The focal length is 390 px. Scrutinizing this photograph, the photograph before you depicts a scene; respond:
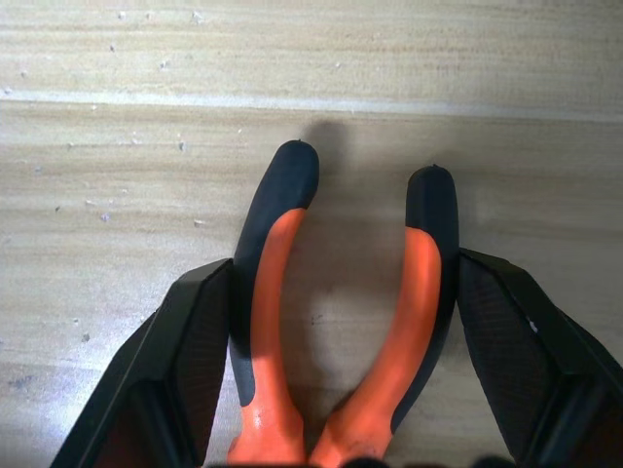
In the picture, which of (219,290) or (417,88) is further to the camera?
(417,88)

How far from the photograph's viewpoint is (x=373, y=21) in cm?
10.9

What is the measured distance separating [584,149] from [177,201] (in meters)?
0.12

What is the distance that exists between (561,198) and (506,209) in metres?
0.02

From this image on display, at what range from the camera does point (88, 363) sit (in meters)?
0.11

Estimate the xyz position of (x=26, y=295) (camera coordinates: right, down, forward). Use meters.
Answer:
(-0.083, 0.018, 0.113)

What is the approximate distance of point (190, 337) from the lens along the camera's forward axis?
0.225 ft

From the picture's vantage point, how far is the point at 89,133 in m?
0.11

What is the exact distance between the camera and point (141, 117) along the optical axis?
113mm

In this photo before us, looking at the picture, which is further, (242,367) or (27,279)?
(27,279)

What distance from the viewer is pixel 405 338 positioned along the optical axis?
92mm

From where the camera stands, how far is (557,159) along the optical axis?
0.11 m

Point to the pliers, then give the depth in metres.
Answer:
(408, 312), 0.094 metres

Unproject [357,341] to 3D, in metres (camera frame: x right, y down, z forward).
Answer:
(0.014, 0.030, 0.108)

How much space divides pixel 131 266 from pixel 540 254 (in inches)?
4.65

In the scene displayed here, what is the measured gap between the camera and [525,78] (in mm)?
109

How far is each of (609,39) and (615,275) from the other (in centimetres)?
6.7
